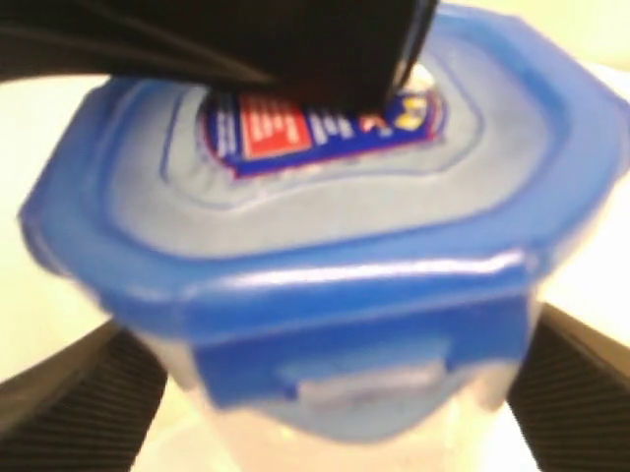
* **the point at column 175, row 107 depth value:** 8.9 centimeters
* **d(the point at column 136, row 378, the point at column 119, row 380):** 0.7 centimeters
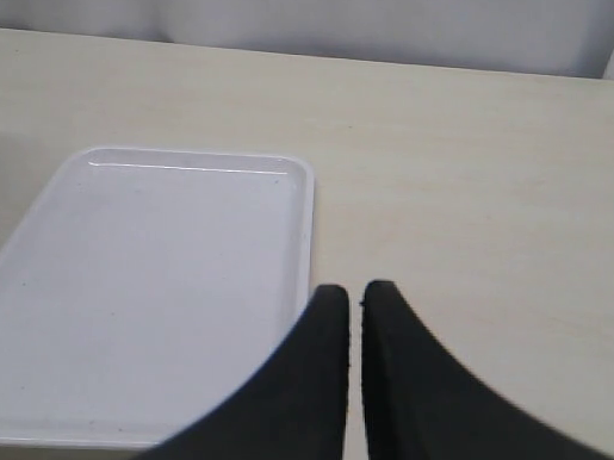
* **the point at column 519, row 25 depth value:** 67.5 centimeters
* **d(the point at column 125, row 211, the point at column 519, row 25):** 50.2 centimeters
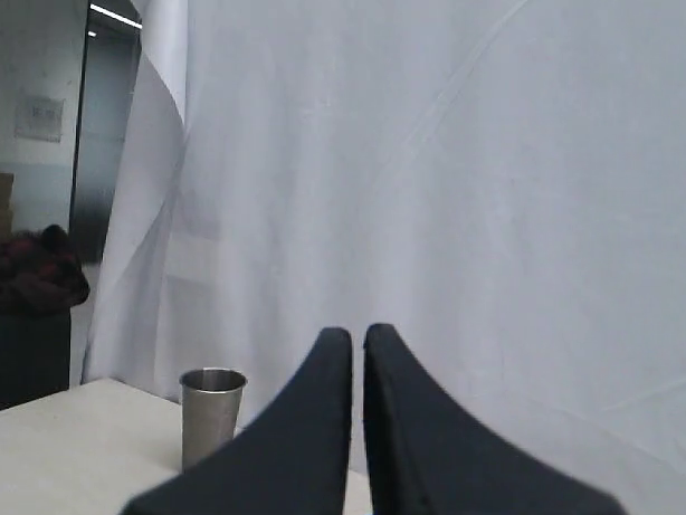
* **the point at column 343, row 170 depth value:** 80.5 centimeters
* **d(the point at column 225, row 110, the point at column 343, row 170):** 24.0 centimeters
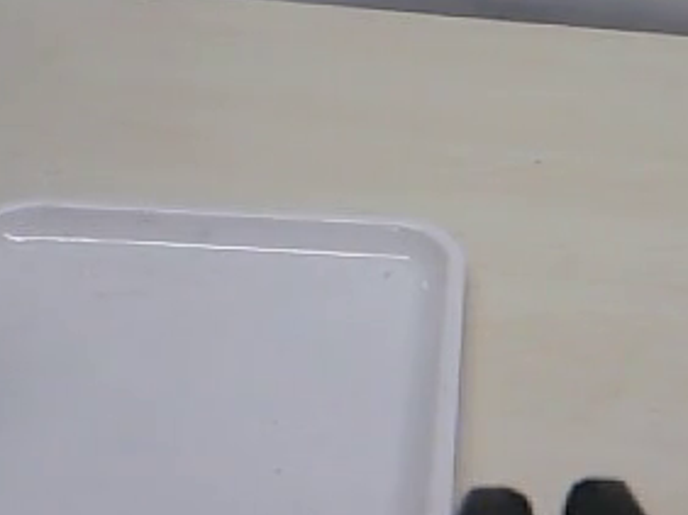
* **the point at column 564, row 477 depth value:** 38.7 centimeters
* **d(the point at column 162, row 379, the point at column 362, row 76):** 26.0 centimeters
